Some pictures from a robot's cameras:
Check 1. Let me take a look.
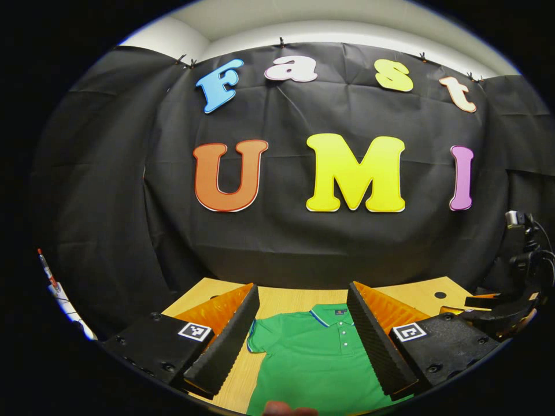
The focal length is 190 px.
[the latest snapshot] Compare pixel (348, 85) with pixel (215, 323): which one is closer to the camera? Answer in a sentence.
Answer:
Pixel (215, 323) is closer to the camera.
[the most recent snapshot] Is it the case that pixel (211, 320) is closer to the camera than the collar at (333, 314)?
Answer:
yes
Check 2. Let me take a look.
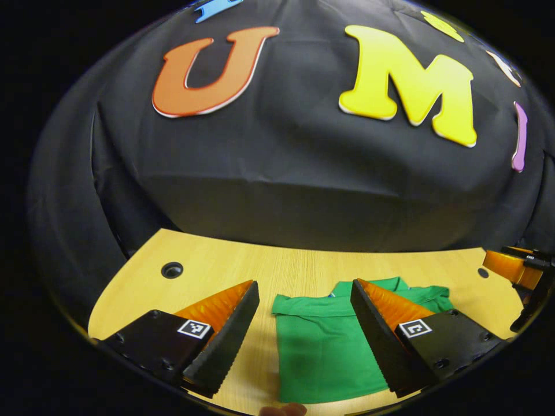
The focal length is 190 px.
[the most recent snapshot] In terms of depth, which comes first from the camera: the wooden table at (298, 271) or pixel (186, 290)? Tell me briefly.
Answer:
Pixel (186, 290), by the look of it.
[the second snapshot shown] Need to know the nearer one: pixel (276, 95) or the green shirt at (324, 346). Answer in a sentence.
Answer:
It's the green shirt at (324, 346).
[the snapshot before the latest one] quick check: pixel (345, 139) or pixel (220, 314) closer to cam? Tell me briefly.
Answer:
Going with pixel (220, 314).
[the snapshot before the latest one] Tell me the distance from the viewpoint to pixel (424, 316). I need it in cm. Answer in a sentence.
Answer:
The depth is 6.3 cm.
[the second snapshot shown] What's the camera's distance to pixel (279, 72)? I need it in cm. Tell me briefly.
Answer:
Approximately 24.8 cm.
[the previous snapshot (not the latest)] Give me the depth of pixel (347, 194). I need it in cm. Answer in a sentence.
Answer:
It's about 55.3 cm away.
